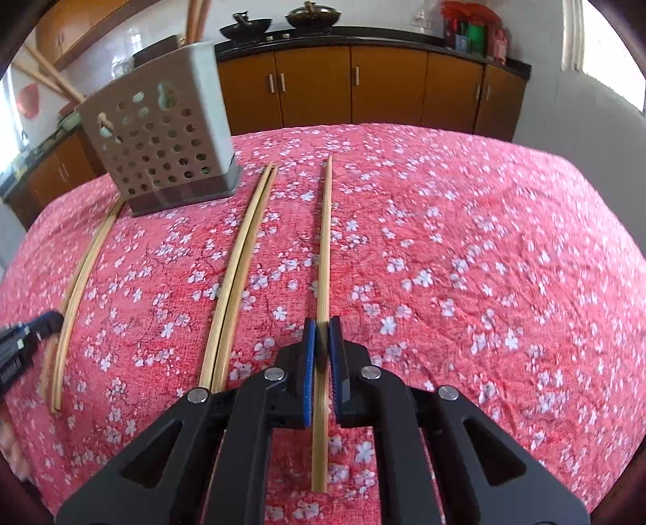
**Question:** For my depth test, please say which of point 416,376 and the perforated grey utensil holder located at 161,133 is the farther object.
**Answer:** the perforated grey utensil holder located at 161,133

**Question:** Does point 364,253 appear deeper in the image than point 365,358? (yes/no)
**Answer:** yes

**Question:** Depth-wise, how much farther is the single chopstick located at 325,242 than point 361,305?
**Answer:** around 2.7 cm

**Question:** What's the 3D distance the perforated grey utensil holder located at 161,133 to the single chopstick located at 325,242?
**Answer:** around 15.8 cm

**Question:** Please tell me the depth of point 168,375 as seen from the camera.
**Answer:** around 10.9 cm

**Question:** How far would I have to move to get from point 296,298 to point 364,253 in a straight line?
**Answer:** around 5.2 cm

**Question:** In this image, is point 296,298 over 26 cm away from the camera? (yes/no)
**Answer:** no

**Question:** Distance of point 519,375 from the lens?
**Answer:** around 9.5 cm

